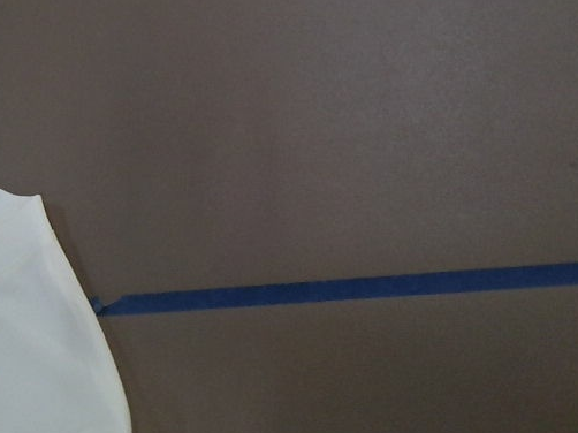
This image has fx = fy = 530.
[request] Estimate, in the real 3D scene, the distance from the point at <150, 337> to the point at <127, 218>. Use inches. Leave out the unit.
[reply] 2.6
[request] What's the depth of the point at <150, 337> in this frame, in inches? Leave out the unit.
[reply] 10.1
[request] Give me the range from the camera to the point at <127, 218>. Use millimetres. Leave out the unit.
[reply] 279
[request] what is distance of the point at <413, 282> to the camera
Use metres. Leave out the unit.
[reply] 0.252
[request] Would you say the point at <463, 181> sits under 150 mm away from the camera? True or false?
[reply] False
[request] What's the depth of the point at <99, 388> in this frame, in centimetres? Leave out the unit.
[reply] 25.0
